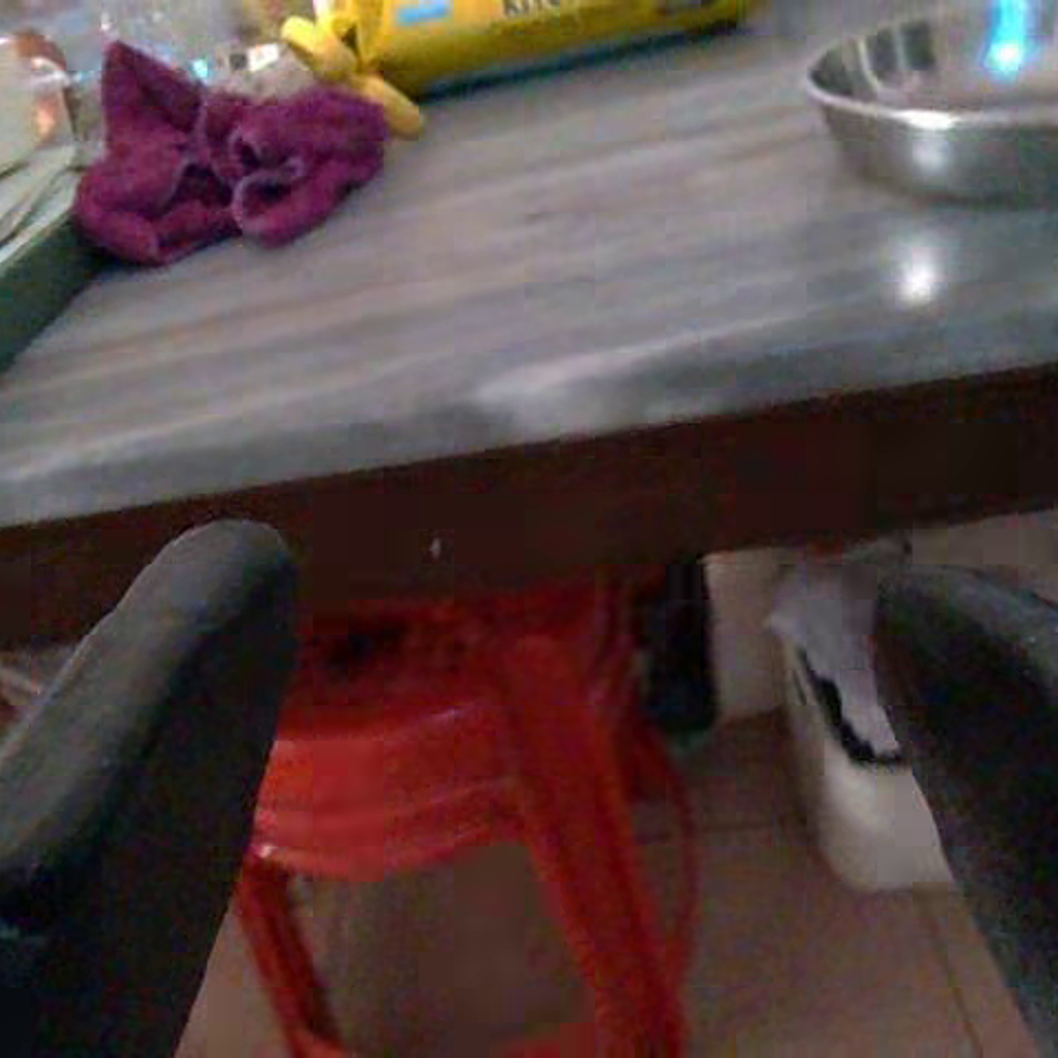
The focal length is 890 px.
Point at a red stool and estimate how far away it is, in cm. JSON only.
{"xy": [448, 728], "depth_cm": 47.5}
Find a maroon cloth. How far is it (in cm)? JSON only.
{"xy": [203, 166], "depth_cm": 34.2}
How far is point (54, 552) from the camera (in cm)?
22.7
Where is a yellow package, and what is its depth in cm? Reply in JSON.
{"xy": [424, 45], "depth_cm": 44.3}
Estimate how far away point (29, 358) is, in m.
0.29
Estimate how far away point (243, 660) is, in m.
0.08
